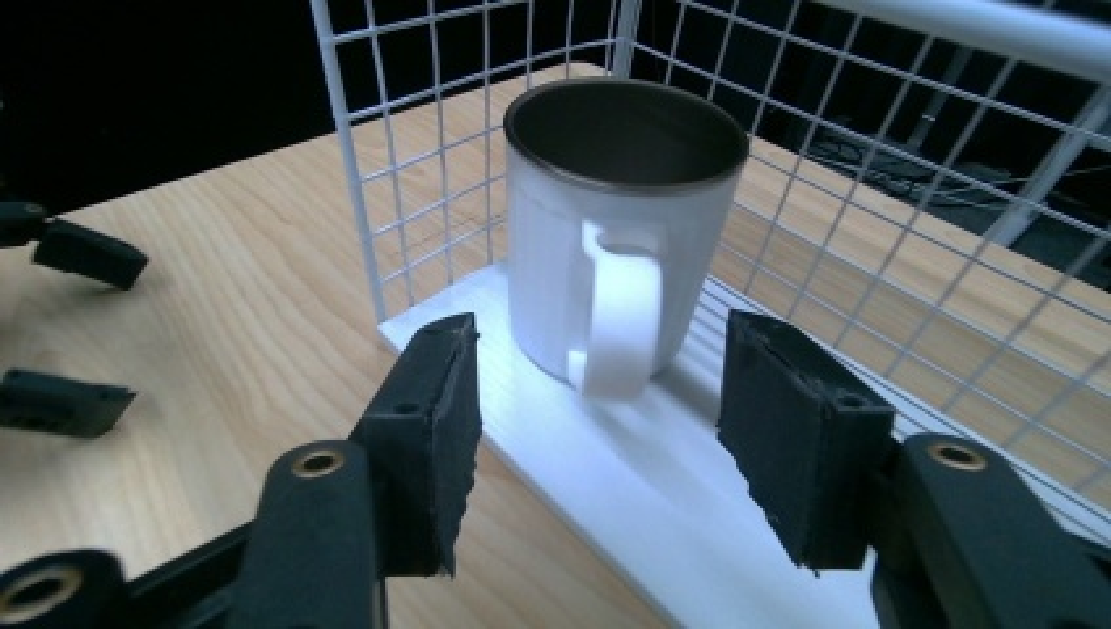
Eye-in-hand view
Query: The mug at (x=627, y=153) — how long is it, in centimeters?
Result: ~12.6 centimeters.
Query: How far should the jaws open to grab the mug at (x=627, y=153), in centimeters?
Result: ~7.5 centimeters.
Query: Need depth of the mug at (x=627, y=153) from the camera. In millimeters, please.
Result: ~245 millimeters.
